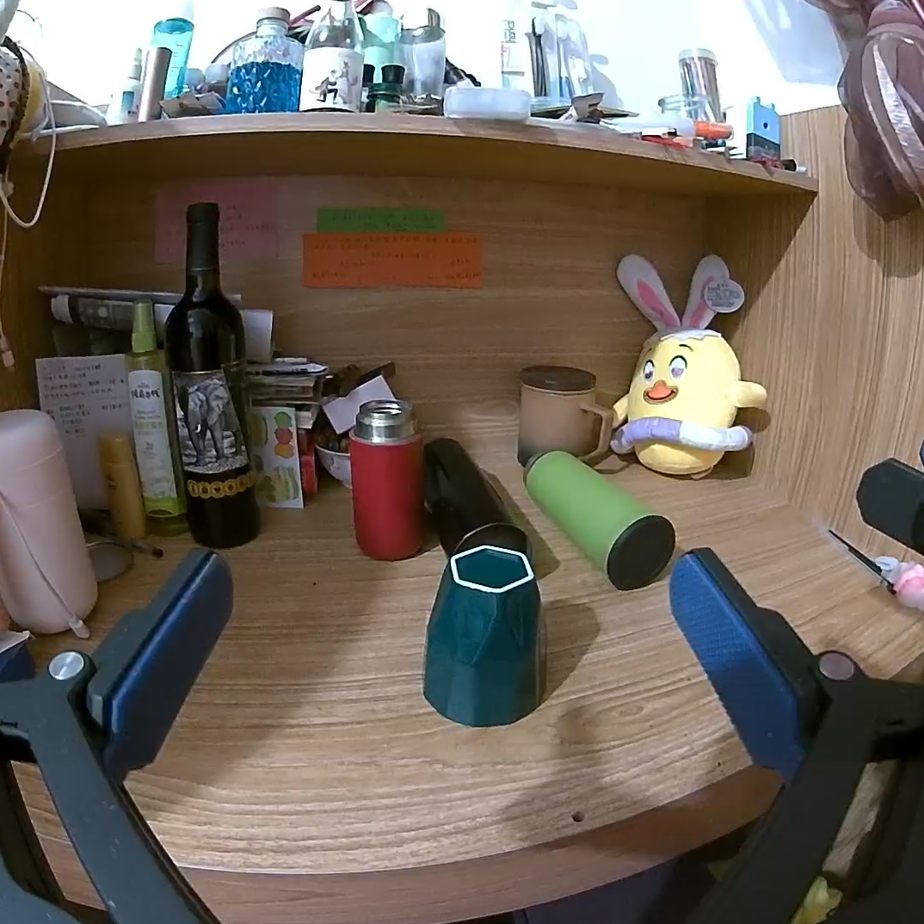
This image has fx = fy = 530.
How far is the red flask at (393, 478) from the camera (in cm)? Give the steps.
Real span ≈ 5.9 cm
Edge pixels: (351, 481), (424, 476)
Span in pixels = √((424 - 351)² + (481 - 476)²) = 73 px
Depth = focal length · real span / span in pixels = 530 · 5.9 / 73 = 42.8 cm
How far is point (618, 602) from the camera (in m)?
0.373
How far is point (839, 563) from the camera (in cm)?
38.9
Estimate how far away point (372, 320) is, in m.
0.604
